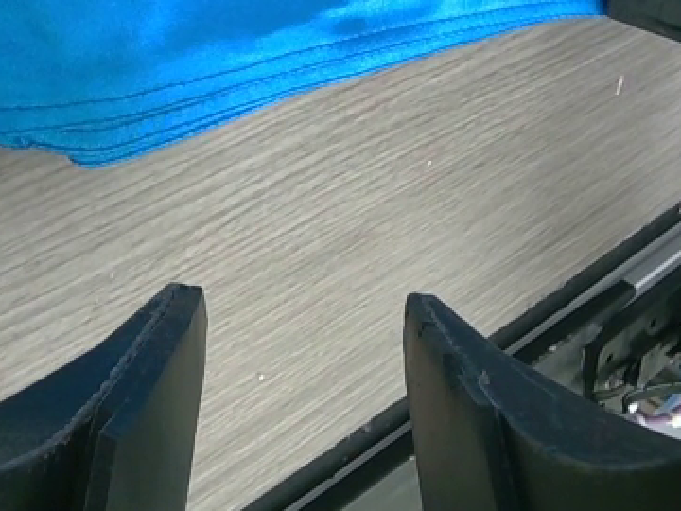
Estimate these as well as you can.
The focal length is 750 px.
How far back from the lens is the spot at pixel (301, 239)?
0.238 meters.
If I drew a straight line from the spot at pixel (405, 436) to the spot at pixel (280, 31), how long would it be?
0.213 meters.
Between the spot at pixel (405, 436) and the spot at pixel (265, 203), which is nearer the lens?
The spot at pixel (265, 203).
By what amount is the spot at pixel (507, 171) deeper than the spot at pixel (320, 84)?
0.084 meters.
Estimate depth: the spot at pixel (280, 31).
0.193 meters.
How far back from the lens is the spot at pixel (227, 373)?
0.244 meters.
In three-dimensional space, how far apart are the spot at pixel (301, 239) and the spot at pixel (507, 171)?
0.099 meters.
